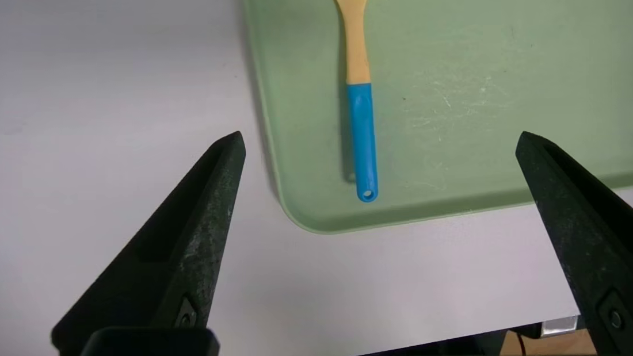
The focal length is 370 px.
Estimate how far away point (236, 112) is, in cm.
23.2
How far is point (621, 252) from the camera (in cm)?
7.5
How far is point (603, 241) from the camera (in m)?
0.079
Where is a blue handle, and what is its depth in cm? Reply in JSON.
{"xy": [360, 91], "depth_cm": 22.2}
